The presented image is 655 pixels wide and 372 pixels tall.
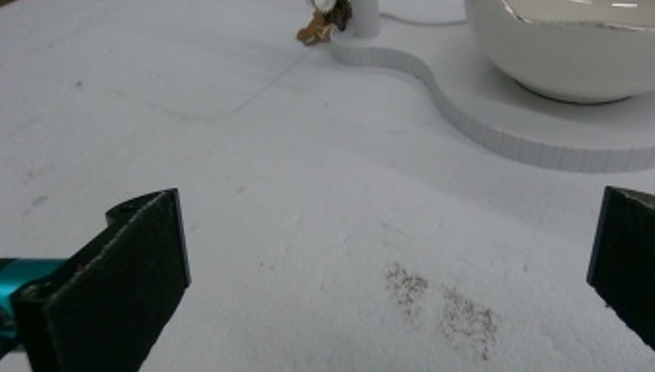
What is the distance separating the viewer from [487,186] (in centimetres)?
21.2

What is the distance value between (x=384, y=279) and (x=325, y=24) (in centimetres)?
23.7

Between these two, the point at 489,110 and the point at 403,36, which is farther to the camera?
the point at 403,36

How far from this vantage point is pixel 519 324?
16.0 centimetres

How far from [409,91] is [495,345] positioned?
0.176 metres

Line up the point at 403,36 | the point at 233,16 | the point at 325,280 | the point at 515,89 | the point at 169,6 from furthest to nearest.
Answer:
the point at 169,6 → the point at 233,16 → the point at 403,36 → the point at 515,89 → the point at 325,280

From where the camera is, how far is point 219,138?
0.276 metres

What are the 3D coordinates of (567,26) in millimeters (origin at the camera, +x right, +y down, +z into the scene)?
(103, -68, 178)

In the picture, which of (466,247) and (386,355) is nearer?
(386,355)

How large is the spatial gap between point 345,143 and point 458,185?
0.072 metres

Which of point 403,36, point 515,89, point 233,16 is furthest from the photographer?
point 233,16

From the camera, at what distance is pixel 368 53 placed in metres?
0.305

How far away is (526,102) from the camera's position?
23.2 centimetres

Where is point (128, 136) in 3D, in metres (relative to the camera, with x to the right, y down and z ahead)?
(-0.136, -0.034, 0.294)

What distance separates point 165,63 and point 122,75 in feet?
0.120

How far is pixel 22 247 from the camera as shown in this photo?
232mm

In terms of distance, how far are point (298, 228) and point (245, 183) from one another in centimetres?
4.9

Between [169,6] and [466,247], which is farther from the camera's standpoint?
[169,6]

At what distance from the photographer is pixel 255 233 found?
0.213 m

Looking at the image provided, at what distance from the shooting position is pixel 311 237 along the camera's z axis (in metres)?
0.206

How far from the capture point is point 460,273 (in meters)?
0.179

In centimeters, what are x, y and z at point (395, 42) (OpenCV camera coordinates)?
(4.9, -10.3, 30.2)

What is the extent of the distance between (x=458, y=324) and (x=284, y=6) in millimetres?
351
